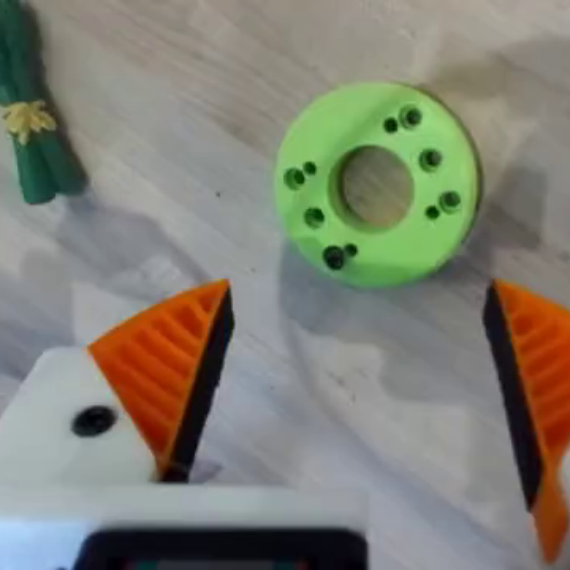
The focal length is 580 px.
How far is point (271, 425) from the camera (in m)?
0.32
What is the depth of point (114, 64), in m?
0.28
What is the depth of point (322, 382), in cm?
30.3
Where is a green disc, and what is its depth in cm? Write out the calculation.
Position in the image: (385, 116)
Opposite edges: (274, 185), (477, 185)
Span in pixels = 477 - 274 = 203 px
Real span ~ 8.8 cm
Depth = focal length * real span / span in pixels = 580 * 8.8 / 203 = 25.1 cm
